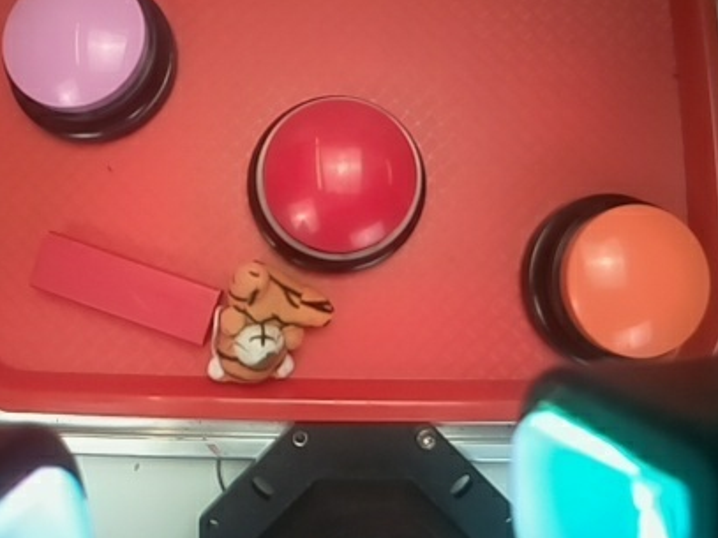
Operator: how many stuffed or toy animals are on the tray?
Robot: just one
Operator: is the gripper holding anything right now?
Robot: no, there's nothing between its fingers.
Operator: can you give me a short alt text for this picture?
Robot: a red tray with round domed buttons, a red block and a small tiger-striped toy, seen from a gripper's camera.
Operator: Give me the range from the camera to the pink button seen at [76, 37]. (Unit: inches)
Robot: around 10.0 inches
